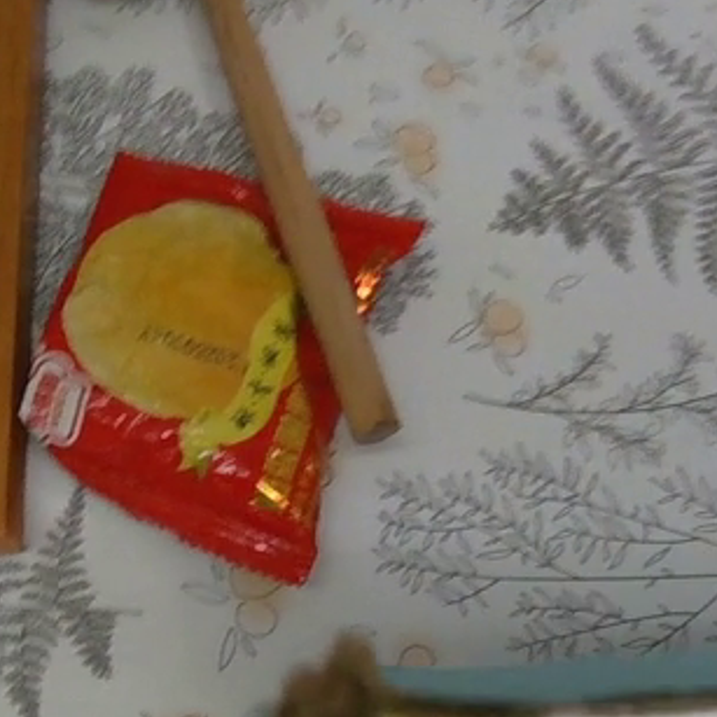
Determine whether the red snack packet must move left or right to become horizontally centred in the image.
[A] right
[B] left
[A]
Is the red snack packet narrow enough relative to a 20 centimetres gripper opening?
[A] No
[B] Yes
[B]
